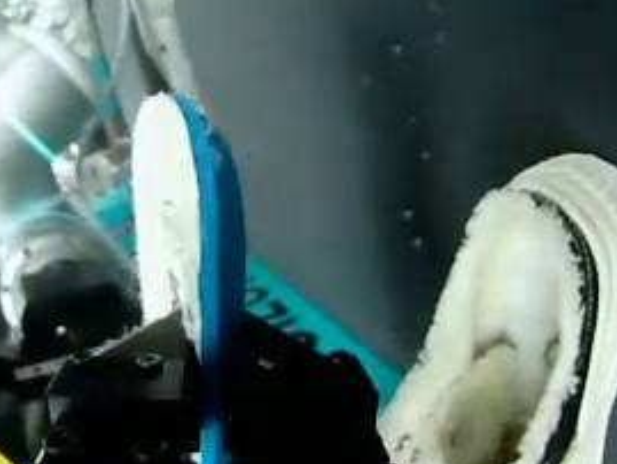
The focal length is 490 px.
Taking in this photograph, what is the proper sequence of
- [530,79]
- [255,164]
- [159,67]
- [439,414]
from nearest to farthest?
[530,79]
[439,414]
[255,164]
[159,67]

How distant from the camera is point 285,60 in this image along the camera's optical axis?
37.3cm

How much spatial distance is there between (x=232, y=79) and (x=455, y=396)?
0.417 m

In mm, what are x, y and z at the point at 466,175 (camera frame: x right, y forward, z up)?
(82, 240, 26)

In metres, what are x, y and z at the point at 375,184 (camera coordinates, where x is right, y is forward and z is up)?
(0.045, 0.327, 0.031)

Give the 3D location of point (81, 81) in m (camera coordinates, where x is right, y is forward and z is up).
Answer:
(-0.179, 0.342, 0.117)

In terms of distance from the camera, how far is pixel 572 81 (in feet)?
0.526

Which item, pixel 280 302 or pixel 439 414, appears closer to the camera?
pixel 439 414

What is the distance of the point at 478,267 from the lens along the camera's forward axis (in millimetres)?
185

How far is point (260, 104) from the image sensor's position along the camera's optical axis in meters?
0.462

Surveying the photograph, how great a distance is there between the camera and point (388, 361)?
411 mm

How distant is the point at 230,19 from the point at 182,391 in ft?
1.444

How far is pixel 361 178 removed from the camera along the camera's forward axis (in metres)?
0.342

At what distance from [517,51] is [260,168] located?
38.9 cm

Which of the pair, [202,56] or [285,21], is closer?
[285,21]

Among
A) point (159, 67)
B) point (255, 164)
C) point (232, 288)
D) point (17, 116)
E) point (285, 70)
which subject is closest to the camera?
point (232, 288)

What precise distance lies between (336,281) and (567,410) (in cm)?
31.7

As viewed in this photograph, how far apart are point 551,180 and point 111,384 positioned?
15.2 centimetres

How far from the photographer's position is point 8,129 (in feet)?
1.034

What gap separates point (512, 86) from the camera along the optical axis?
18.8 centimetres

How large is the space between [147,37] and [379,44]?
103.9cm

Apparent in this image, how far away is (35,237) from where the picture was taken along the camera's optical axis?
32.3 centimetres

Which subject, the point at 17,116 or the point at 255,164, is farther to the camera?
the point at 255,164
